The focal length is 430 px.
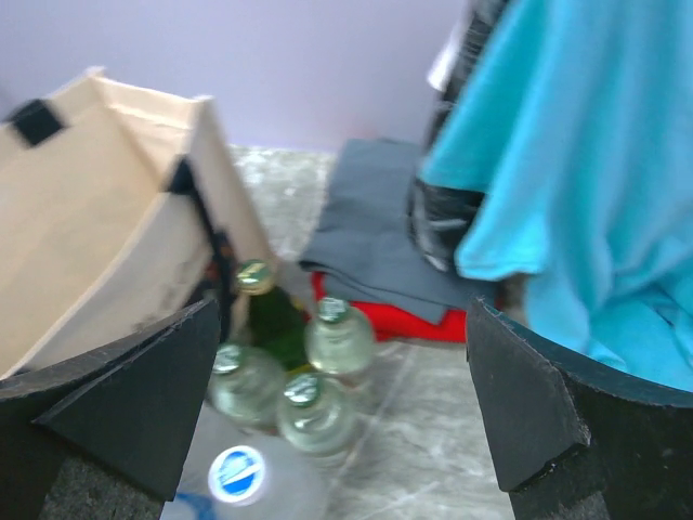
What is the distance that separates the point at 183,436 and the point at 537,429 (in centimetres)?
9.4

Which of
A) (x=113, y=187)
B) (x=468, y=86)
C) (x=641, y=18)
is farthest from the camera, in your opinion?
(x=113, y=187)

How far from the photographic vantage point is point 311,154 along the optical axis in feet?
2.255

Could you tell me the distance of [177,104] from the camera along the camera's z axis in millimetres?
361

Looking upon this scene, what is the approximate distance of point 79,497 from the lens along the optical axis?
7.8 centimetres

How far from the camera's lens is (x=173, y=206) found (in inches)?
12.30

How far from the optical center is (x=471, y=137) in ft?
0.968

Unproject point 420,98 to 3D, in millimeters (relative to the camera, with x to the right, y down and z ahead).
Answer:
(90, -218, 581)

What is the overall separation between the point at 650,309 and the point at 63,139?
24.66 inches

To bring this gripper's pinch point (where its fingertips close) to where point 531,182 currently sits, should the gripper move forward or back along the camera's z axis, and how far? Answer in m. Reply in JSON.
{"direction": "forward", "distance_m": 0.130}

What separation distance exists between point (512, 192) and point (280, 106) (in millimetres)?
456

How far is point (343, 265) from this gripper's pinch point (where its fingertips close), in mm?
349

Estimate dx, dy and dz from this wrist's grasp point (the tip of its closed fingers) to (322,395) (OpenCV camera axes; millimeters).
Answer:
(-19, 83, 162)

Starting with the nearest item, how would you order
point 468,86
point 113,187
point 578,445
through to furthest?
point 578,445 → point 468,86 → point 113,187

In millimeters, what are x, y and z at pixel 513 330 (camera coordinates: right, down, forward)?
(41, 19, 110)

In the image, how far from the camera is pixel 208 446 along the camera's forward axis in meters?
0.311

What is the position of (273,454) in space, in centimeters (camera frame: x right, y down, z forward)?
(-5.3, 12.8, 27.5)

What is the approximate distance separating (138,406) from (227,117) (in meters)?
0.659

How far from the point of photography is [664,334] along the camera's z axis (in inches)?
17.57

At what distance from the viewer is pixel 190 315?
4.94 inches

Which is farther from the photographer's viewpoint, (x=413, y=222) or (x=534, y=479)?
(x=413, y=222)

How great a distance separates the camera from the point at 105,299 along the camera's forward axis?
280mm

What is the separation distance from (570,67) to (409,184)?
33.7cm

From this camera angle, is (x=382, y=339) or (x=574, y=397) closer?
(x=574, y=397)

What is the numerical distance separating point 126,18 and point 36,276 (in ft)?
1.277

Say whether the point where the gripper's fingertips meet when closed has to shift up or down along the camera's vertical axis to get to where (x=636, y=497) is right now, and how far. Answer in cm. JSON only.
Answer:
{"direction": "down", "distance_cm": 1.7}

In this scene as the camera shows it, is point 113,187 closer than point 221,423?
No
